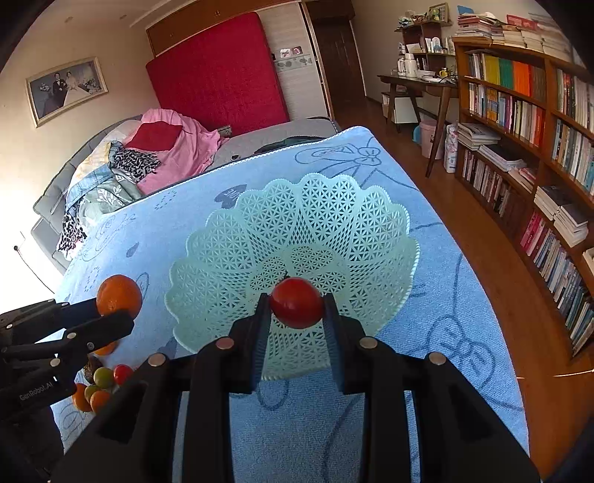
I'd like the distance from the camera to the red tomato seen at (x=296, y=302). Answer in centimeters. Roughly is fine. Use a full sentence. From the viewpoint of this photo, the red tomato seen at (x=296, y=302) is 11 centimeters away.
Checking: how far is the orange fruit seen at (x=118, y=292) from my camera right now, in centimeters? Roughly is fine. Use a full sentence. In this image, the depth of the orange fruit seen at (x=118, y=292) is roughly 12 centimeters.
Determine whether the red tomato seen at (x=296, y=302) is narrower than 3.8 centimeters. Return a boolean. true
